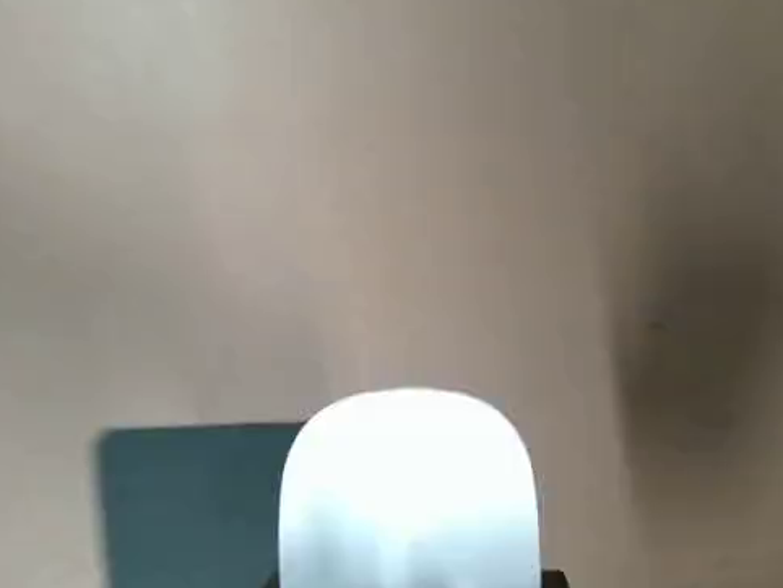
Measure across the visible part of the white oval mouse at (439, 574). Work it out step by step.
Real size ≈ 6.0 cm
Opposite edges: (280, 574), (540, 574)
Size in the image = 540 - 280 = 260 px
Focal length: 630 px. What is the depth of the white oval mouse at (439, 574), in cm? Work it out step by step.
Depth = focal length · real size / size in the image = 630 · 6.0 / 260 = 14.5 cm
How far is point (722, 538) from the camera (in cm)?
26.4
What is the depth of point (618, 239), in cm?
26.5
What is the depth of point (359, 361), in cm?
28.5
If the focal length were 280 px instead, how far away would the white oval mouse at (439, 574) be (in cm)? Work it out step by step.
Depth = focal length · real size / size in the image = 280 · 6.0 / 260 = 6.5 cm
